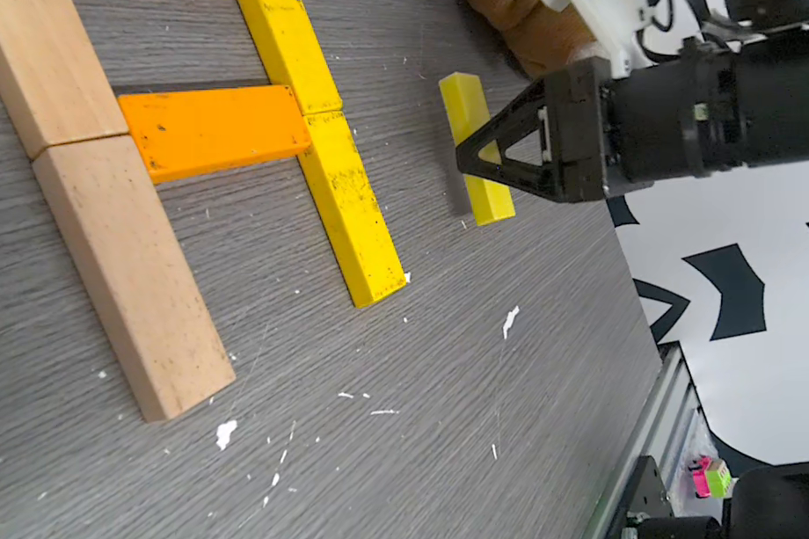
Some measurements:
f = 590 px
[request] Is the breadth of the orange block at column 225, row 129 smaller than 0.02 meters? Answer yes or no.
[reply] no
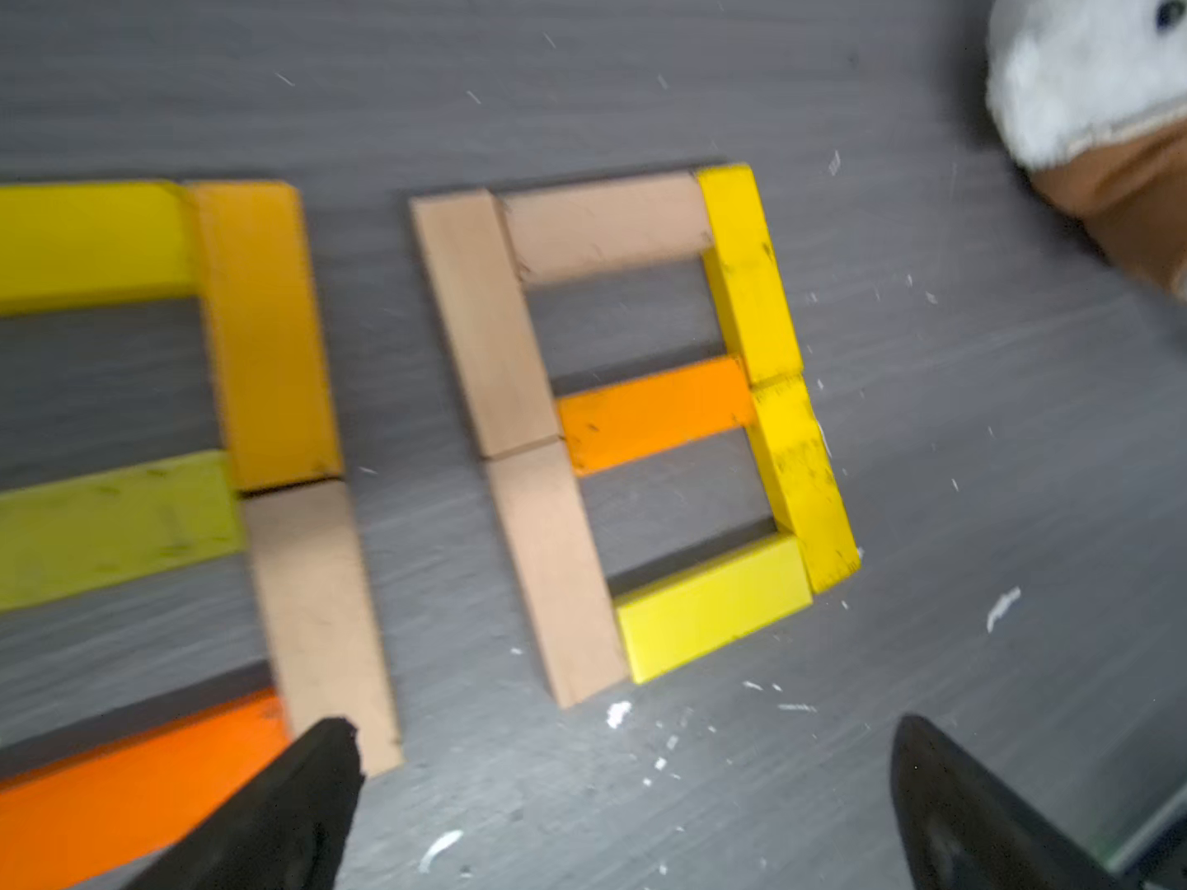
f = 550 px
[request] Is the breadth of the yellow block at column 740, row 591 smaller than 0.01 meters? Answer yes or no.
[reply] no
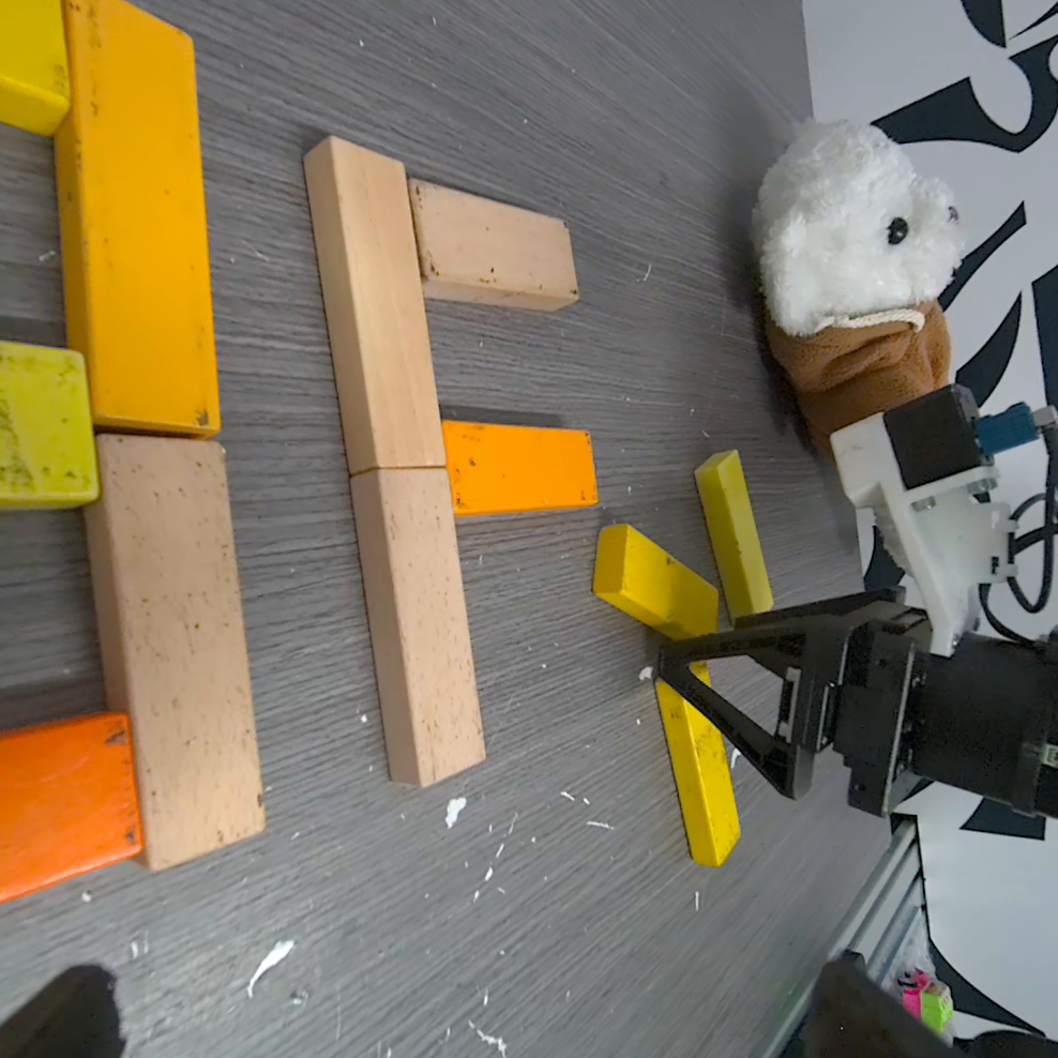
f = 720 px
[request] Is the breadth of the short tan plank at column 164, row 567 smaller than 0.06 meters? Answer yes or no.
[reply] yes
